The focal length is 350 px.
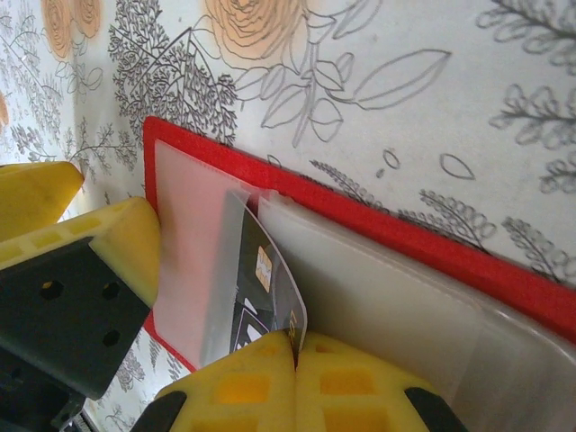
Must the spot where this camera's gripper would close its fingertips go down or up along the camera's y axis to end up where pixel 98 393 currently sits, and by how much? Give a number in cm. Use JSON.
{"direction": "down", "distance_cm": 2.6}

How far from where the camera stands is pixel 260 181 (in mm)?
101

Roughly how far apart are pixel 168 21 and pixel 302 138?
2.67 inches

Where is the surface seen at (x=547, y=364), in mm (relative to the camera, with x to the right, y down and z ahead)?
(43, 25, 59)

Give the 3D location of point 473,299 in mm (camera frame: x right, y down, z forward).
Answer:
(35, 16, 66)

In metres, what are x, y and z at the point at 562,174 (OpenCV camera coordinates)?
(0.043, -0.007, 0.055)

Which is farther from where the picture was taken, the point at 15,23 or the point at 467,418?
the point at 15,23

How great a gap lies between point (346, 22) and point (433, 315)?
6.4 cm

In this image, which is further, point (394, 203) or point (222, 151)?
point (222, 151)

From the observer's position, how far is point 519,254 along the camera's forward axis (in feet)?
0.203

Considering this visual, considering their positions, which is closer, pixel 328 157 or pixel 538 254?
pixel 538 254

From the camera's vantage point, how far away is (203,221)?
12.3cm

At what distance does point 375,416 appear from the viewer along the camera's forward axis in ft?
0.193

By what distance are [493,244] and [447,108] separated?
0.027m

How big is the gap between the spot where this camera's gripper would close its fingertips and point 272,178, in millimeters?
47

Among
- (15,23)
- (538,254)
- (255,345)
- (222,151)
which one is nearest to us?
(538,254)

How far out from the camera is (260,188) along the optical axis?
101 mm

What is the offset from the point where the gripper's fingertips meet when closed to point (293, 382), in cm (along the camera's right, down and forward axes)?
(-0.1, -0.4, -2.8)

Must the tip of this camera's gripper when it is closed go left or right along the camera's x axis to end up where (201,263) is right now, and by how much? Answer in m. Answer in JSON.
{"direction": "left", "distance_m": 0.035}

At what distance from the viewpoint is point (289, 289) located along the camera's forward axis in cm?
9.2

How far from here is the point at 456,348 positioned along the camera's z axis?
69 mm

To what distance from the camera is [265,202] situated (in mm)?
98

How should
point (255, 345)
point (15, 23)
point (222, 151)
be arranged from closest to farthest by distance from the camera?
point (255, 345), point (222, 151), point (15, 23)

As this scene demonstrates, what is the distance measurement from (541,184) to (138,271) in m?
0.118

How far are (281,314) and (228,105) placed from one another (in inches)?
2.48

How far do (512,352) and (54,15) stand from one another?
0.235 metres

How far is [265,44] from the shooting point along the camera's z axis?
0.296ft
